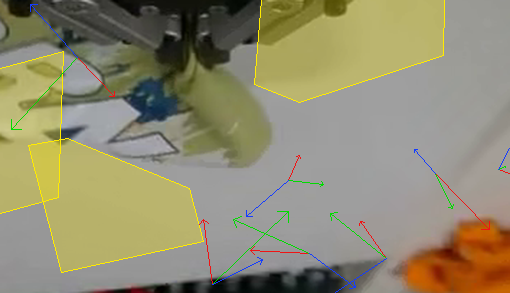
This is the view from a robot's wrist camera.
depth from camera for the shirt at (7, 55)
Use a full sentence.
Measured from the camera, the shirt at (7, 55) is 26.1 centimeters away.
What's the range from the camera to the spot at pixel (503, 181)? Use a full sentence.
The camera sees the spot at pixel (503, 181) at a depth of 49.7 centimeters.
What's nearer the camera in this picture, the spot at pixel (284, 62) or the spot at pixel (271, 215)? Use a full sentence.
Out of the spot at pixel (284, 62) and the spot at pixel (271, 215), closest to the camera is the spot at pixel (284, 62).
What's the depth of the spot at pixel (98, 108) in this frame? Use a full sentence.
From the lens, the spot at pixel (98, 108) is about 29.9 centimeters away.
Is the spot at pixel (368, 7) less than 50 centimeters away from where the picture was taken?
yes
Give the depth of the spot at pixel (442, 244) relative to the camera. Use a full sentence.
Seen from the camera, the spot at pixel (442, 244) lies at a depth of 61.5 centimeters.
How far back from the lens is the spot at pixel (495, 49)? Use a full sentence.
From where the picture was taken, the spot at pixel (495, 49) is about 33.6 centimeters away.
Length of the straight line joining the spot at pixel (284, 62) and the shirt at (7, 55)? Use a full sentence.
In the real scene, the spot at pixel (284, 62) and the shirt at (7, 55) are separated by 16.6 centimeters, point to point.
